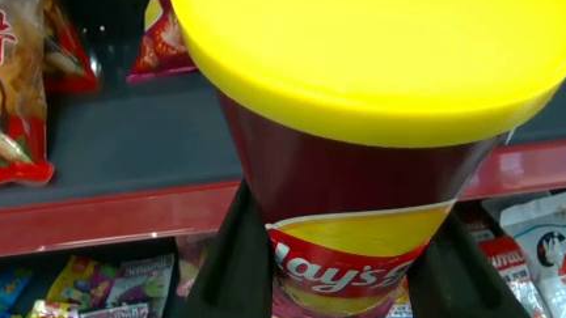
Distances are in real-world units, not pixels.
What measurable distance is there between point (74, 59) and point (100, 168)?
173mm

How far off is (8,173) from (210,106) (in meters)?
0.172

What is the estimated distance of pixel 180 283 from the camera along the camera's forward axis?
735 mm

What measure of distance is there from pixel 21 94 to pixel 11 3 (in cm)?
8.7

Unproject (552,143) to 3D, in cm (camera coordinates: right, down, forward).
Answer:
(20.1, -1.2, 30.4)

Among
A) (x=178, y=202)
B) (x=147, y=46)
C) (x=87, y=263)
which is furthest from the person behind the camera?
(x=87, y=263)

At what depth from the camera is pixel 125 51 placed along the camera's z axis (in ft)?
1.670

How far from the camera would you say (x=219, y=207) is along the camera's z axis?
316mm

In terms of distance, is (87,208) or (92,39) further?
(92,39)

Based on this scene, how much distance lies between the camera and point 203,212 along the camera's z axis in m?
0.317

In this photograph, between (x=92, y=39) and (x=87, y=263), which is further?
(x=87, y=263)

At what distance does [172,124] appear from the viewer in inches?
15.39

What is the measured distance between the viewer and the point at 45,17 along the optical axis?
449 mm

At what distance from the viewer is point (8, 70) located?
366 millimetres

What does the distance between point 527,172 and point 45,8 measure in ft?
1.562

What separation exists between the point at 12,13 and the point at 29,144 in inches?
4.83

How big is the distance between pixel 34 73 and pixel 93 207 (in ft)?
0.492

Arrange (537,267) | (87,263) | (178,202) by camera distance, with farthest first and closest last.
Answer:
(87,263) > (537,267) > (178,202)

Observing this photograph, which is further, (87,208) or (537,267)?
(537,267)

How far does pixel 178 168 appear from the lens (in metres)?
0.337

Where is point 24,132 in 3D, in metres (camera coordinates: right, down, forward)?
(-0.206, -0.020, 0.352)

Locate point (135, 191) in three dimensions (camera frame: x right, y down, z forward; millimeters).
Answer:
(-108, 25, 321)

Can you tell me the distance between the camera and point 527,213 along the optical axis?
0.702m
